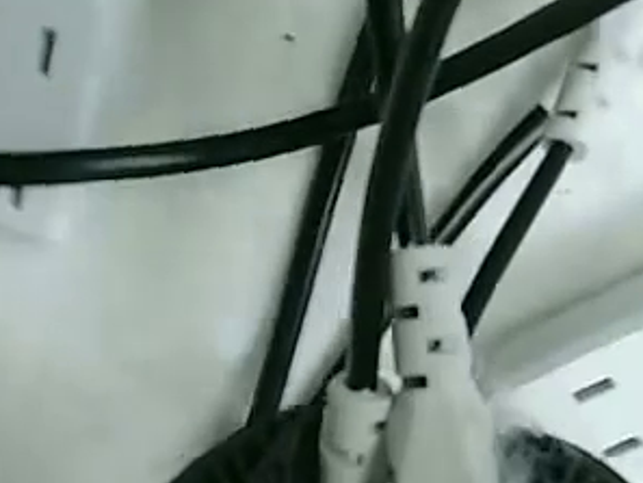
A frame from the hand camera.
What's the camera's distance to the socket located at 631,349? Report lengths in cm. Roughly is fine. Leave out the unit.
17

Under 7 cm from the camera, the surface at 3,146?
no

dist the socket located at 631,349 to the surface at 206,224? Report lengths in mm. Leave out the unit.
79

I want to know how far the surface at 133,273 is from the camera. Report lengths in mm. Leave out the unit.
185

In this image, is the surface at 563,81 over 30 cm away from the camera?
no

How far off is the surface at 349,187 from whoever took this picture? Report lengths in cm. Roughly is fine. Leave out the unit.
18

